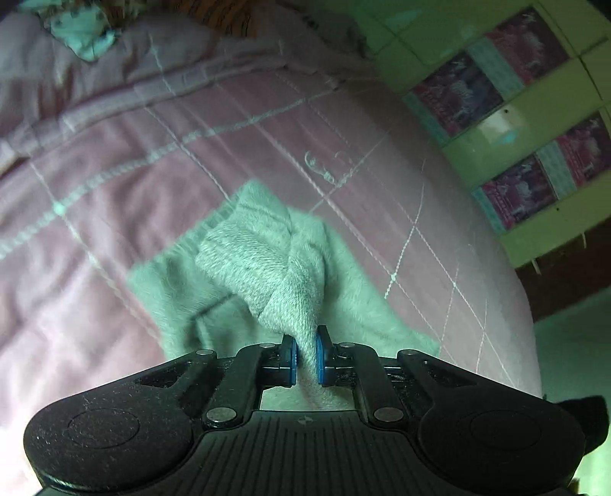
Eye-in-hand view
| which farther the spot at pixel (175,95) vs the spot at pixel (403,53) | the spot at pixel (403,53) |
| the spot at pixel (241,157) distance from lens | 31.1 cm |
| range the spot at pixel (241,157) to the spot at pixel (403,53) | 167.4 cm |
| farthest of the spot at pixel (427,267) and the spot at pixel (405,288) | the spot at pixel (427,267) |
